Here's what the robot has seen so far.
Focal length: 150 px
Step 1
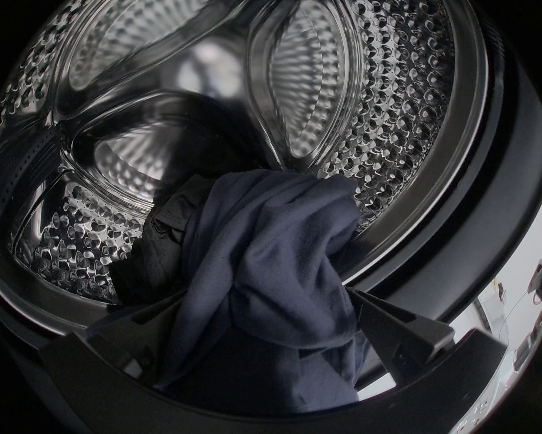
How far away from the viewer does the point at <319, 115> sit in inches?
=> Around 9.6 inches.
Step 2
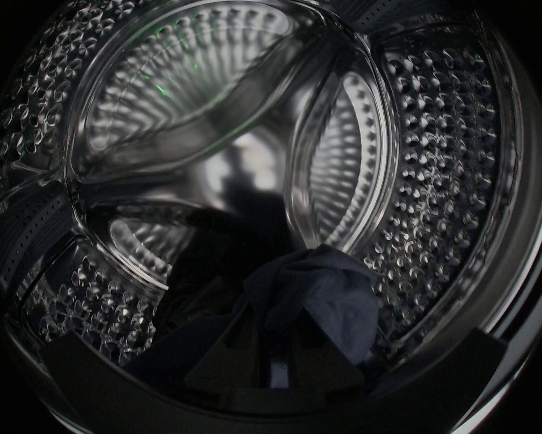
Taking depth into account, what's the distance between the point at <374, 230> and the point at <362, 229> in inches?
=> Somewhere around 0.9 inches.
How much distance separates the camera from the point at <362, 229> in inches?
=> About 10.5 inches from the camera.
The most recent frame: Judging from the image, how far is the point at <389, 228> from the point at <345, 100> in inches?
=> 9.0 inches or so.
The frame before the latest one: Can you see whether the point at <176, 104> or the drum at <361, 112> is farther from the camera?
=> I'd go with the drum at <361, 112>.
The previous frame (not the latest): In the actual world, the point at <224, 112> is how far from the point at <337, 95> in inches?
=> Somewhere around 8.7 inches.
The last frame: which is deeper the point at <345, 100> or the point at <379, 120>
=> The point at <379, 120> lies farther out.
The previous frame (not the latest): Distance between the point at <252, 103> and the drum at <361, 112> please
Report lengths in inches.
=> About 8.1 inches apart.
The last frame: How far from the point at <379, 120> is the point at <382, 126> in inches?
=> approx 0.5 inches
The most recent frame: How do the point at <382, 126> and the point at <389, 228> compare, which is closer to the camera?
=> It's the point at <382, 126>.
